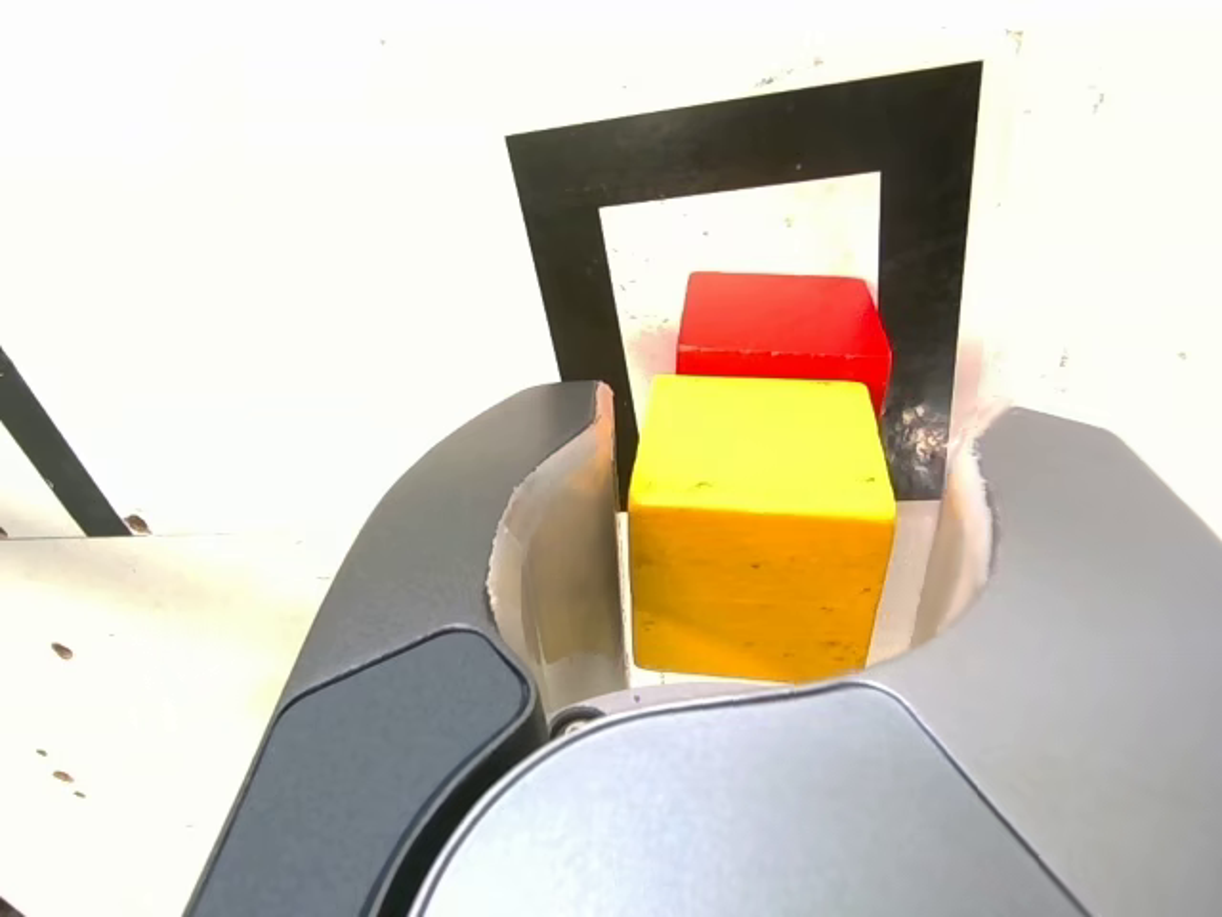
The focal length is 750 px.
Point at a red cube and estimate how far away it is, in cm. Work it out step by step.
Location: (766, 325)
Edge pixels: (683, 309), (891, 350)
Apparent size = √((891 − 683)² + (350 − 309)²) = 212 px
Real size ≈ 4.2 cm
Distance = focal length × real size ÷ apparent size = 750 × 4.2 ÷ 212 = 14.9 cm
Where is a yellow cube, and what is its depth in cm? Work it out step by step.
Location: (760, 505)
Edge pixels: (630, 526), (891, 532)
Apparent size = √((891 − 630)² + (532 − 526)²) = 261 px
Real size ≈ 3.8 cm
Distance = focal length × real size ÷ apparent size = 750 × 3.8 ÷ 261 = 10.9 cm
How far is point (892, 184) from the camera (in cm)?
15.7
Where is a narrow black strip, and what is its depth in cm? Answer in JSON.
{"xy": [104, 520], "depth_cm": 26.0}
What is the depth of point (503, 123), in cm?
16.3
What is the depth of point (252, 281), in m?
0.196
